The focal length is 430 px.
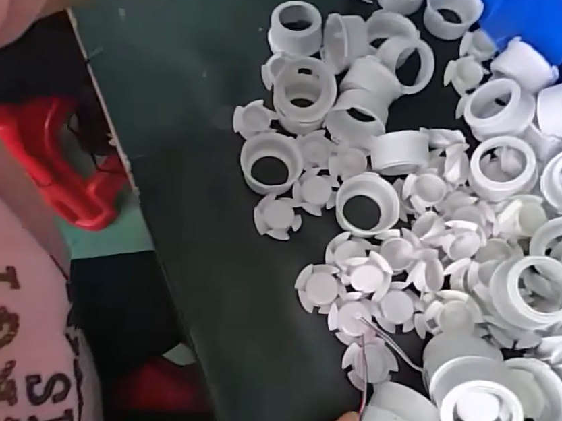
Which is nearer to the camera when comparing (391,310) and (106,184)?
(391,310)

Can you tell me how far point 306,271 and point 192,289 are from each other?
142 millimetres

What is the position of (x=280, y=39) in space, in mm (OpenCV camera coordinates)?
(-1, -168, 427)

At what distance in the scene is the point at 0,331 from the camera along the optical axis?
0.224m

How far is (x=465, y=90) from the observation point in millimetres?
430

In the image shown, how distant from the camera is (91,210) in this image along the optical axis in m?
1.052

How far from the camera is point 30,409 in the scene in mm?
229

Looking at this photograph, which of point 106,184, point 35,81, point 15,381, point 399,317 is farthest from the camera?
point 106,184

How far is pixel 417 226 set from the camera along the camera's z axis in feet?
1.235

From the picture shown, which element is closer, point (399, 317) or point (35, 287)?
point (35, 287)

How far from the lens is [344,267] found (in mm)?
363

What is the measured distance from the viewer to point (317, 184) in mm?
393

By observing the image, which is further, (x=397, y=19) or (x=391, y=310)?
(x=397, y=19)

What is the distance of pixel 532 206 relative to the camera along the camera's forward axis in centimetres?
35.7

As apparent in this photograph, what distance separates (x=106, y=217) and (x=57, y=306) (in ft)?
2.993

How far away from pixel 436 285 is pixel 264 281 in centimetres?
17.3

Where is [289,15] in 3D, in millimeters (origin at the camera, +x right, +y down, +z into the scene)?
(9, -194, 433)

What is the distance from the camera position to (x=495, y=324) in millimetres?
336

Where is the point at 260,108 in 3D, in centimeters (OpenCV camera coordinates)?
(-2.0, -9.7, 41.2)

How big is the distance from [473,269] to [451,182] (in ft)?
0.257

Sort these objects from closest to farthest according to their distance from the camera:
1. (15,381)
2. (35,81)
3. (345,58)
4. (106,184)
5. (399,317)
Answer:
1. (15,381)
2. (399,317)
3. (345,58)
4. (35,81)
5. (106,184)

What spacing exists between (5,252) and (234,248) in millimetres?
236

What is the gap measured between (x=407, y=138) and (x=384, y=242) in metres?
0.091
